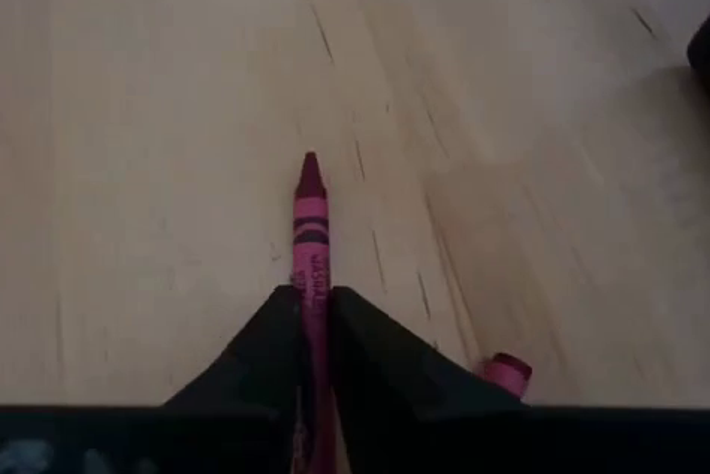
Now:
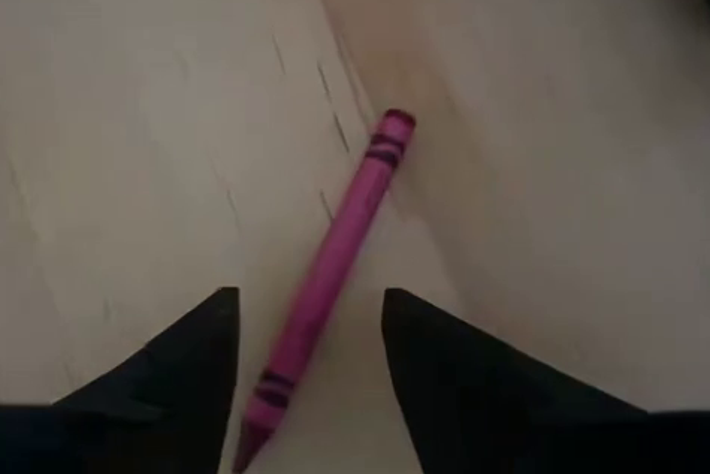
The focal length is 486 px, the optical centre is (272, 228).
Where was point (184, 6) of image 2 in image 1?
[271, 152]
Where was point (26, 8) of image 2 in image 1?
[88, 115]
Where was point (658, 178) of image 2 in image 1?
out of view
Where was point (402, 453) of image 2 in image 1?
out of view
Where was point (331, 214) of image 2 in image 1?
hidden
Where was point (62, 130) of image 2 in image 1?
[98, 267]
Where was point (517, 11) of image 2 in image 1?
[634, 231]
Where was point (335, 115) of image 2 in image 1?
[430, 313]
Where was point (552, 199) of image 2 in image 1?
hidden
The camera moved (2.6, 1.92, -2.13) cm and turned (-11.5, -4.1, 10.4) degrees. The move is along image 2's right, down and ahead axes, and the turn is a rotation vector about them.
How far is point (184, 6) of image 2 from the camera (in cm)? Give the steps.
In image 1: (271, 152)
Lens distortion: small
Without the rotation = (271, 152) rotated by (11.5, 4.1, -10.4) degrees = (283, 46)
Parallax in x = 283 - 184 = 99 px
Pixels from centre = 283 - 272 = 11 px
Depth = (focal length * move right - pixels from centre * move ahead) / parallax = (486 * 2.6 - 11 * (-2.13)) / 99 = (1263.6 - (-23.43)) / 99 = 1287.03 / 99 = 13.0 cm
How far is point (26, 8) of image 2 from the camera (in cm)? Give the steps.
In image 1: (88, 115)
Lens distortion: small
Without the rotation = (88, 115) rotated by (11.5, 4.1, -10.4) degrees = (90, 45)
Parallax in x = 90 - 26 = 64 px
Pixels from centre = 90 - 272 = -182 px
Depth = (focal length * move right - pixels from centre * move ahead) / parallax = (486 * 2.6 - (-182) * (-2.13)) / 64 = (1263.6 - 387.66) / 64 = 875.94 / 64 = 13.7 cm
